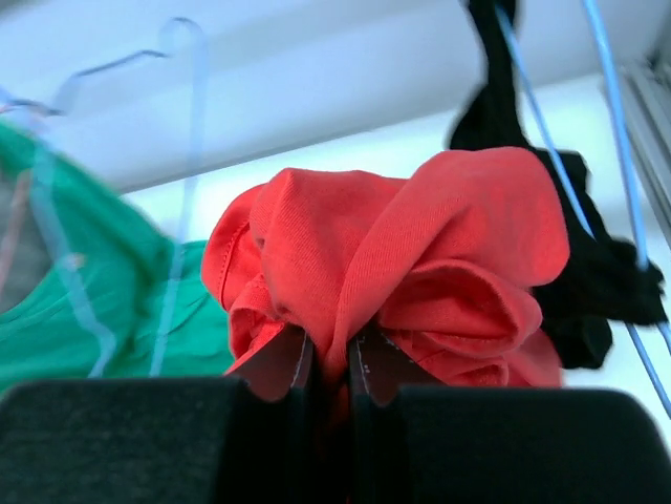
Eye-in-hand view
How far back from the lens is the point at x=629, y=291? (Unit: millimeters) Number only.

217

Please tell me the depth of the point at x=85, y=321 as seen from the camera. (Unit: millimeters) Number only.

512

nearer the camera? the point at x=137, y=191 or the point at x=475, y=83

point at x=475, y=83

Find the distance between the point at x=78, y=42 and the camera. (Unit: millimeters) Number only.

606

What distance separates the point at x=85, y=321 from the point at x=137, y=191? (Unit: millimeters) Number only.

471

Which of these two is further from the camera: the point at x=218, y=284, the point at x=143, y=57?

point at x=143, y=57

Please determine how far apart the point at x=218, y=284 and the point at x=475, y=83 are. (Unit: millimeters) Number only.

653

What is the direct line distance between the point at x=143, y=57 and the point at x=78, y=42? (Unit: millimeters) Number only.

91

